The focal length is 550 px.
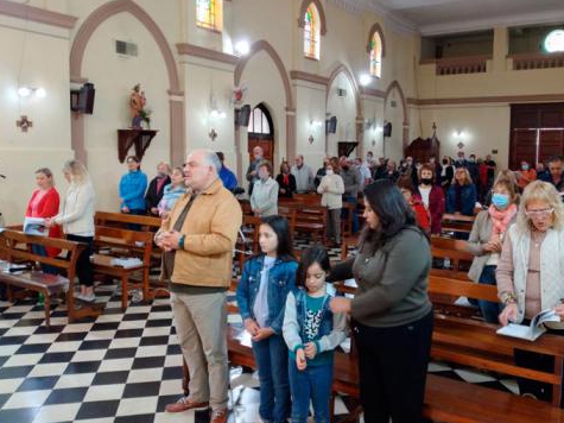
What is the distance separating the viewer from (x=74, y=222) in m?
6.26

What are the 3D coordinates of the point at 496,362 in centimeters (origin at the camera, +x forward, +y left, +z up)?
(304, -121, -85)

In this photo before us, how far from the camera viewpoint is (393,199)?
2.50 meters

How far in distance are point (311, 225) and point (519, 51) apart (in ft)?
49.2

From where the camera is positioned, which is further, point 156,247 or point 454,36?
point 454,36

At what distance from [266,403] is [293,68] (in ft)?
37.8

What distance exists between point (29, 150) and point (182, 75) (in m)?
3.50

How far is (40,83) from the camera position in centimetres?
840

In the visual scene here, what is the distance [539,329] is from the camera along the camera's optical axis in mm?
2870

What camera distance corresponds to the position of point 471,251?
170 inches

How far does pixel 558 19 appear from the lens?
1804 centimetres

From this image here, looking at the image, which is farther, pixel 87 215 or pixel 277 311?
pixel 87 215

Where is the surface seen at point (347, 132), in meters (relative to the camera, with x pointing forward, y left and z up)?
(16.54, -1.98, 2.39)

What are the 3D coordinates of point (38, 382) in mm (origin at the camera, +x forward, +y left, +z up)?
(4425, 1852, -1300)

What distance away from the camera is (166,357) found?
4.88 meters

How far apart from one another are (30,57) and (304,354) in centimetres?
721

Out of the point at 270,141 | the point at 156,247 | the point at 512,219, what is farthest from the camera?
the point at 270,141

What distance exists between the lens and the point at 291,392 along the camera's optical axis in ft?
10.3

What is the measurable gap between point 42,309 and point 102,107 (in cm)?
433

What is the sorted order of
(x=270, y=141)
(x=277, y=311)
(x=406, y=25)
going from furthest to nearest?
(x=406, y=25) → (x=270, y=141) → (x=277, y=311)

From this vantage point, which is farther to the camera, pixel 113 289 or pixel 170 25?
pixel 170 25

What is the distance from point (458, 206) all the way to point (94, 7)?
673 cm

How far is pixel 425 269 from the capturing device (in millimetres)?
2541
